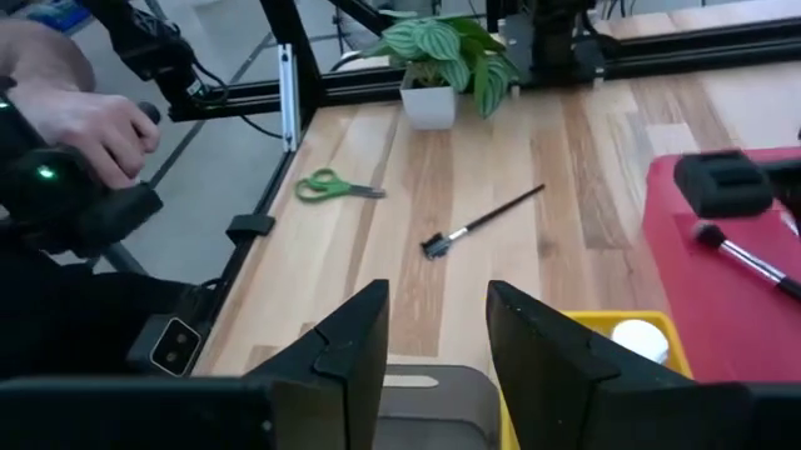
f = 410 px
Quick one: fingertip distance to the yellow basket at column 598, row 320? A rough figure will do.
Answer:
219 mm
